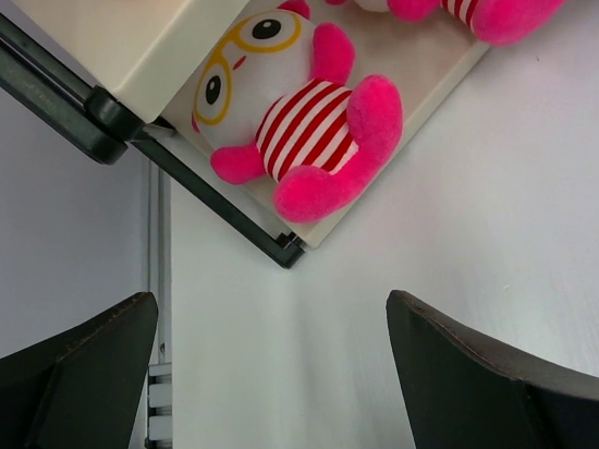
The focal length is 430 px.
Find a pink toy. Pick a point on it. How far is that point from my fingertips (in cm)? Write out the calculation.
Where the fingertips would meet: pixel (269, 302), depth ~ 14.9 cm
Pink toy: pixel (277, 113), depth ~ 29.9 cm
Ahead = object depth - fingertip depth = 29.9 - 14.9 = 15.0 cm
Right of the fingertips ~ 0.6 cm
Down from the fingertips ~ -11.3 cm
Distance = sqrt(ahead**2 + right**2 + down**2) = sqrt(15.0**2 + 0.6**2 + (-11.3)**2) = 18.8 cm
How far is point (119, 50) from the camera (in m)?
0.170
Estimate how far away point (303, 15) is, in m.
0.337
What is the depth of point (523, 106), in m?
0.320
